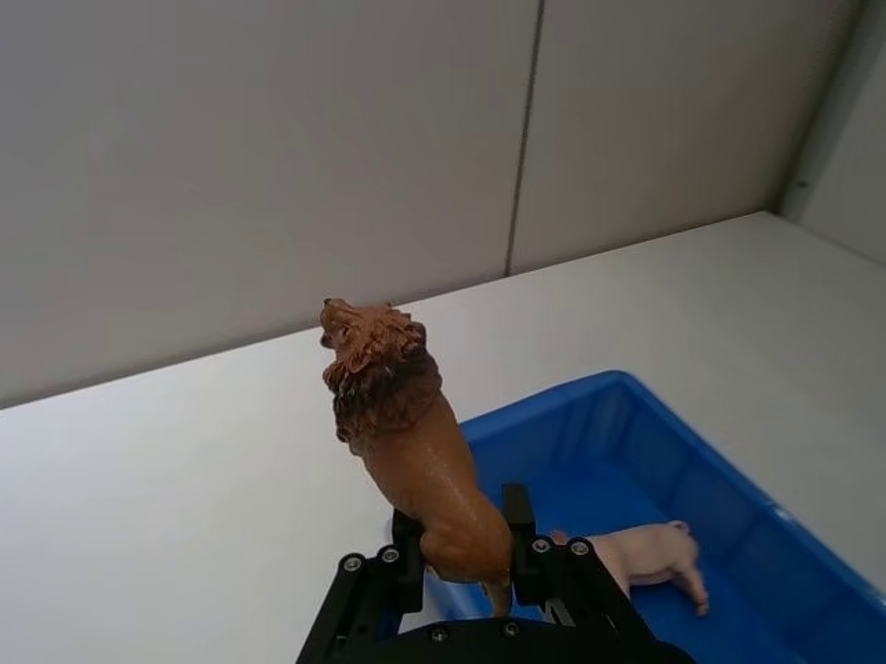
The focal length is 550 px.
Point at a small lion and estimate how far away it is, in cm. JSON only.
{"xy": [395, 418], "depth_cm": 15.5}
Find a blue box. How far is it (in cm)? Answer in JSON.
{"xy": [607, 462], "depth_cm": 37.8}
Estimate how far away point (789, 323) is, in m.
0.543
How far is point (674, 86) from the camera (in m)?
0.548
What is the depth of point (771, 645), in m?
0.286
